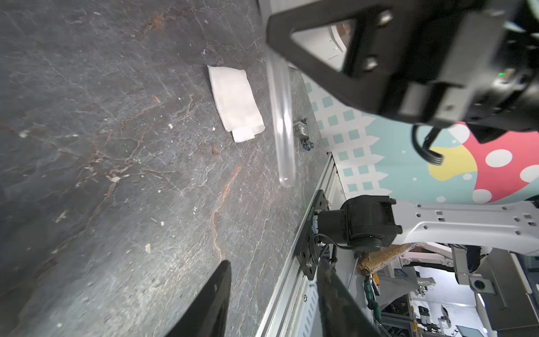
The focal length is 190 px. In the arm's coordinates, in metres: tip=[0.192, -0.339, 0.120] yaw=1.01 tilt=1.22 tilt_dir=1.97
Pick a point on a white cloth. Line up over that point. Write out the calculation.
White cloth: pixel (238, 111)
Where the gripper would land: (159, 263)
Offset right in the image: about 0.059 m
Offset up in the image: about 0.169 m
Image right, in the arm's axes = (cos(yaw), sin(yaw)) = (cos(1.01), sin(1.01)) = (0.532, 0.847)
Image up, in the arm's axes = (-sin(yaw), cos(yaw)) = (-0.847, 0.532)
Move = offset right * image right + offset up * image up = 0.059 * (0.532, 0.847) + 0.169 * (-0.847, 0.532) = (-0.112, 0.140) m
New position = tip + move = (0.192, -0.339) + (-0.112, 0.140) = (0.080, -0.199) m
Length of the move = sqrt((-0.112)^2 + 0.140^2) = 0.179 m
Lined up before moving (within 0.02 m)? 0.179 >= 0.02, so no
